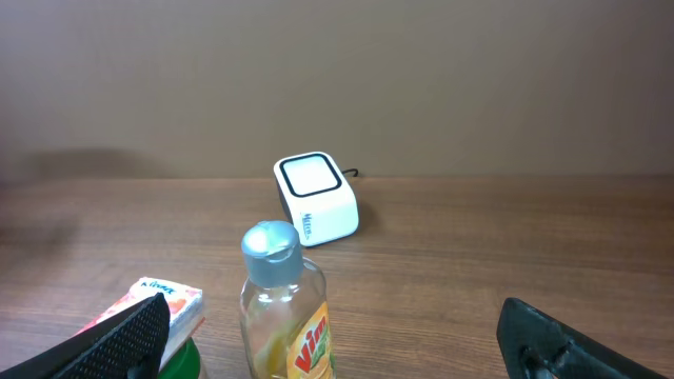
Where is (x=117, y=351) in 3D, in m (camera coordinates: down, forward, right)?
(0.035, 0.073, -0.047)

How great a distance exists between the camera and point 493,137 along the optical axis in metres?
0.56

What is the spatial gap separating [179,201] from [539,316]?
2.087ft

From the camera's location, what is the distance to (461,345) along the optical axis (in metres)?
0.30

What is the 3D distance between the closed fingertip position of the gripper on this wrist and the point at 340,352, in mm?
235

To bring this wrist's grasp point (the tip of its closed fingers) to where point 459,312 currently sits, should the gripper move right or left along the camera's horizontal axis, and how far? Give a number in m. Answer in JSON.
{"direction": "right", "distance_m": 0.123}

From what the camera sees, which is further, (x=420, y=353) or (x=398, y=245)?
(x=398, y=245)

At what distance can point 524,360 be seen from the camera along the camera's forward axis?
3.24 inches

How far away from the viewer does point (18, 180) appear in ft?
2.67

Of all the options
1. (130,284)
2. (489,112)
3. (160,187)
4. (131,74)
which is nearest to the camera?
(130,284)

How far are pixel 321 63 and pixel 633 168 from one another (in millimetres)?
534

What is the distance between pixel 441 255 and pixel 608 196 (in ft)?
0.96

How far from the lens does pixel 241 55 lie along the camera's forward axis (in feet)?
1.91

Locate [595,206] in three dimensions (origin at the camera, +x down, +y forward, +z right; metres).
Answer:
(0.026, 0.475, 0.368)

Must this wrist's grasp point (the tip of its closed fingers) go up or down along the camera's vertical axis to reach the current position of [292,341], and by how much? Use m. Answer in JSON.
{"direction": "down", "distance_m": 0.050}

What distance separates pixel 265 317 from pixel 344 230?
0.28m

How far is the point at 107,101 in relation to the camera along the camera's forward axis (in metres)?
0.67

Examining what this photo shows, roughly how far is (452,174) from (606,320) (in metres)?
0.34

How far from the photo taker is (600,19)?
463 mm

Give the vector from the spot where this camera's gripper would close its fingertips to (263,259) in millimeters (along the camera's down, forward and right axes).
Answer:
(1, 79, -35)

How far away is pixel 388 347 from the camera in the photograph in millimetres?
302

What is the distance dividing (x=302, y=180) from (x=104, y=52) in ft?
1.56

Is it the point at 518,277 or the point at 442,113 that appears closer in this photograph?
the point at 518,277

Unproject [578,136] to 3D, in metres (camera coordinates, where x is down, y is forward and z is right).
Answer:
(-0.083, 0.539, 0.391)

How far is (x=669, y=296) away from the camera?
32.5 centimetres

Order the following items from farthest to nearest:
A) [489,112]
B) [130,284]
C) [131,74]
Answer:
[131,74], [489,112], [130,284]
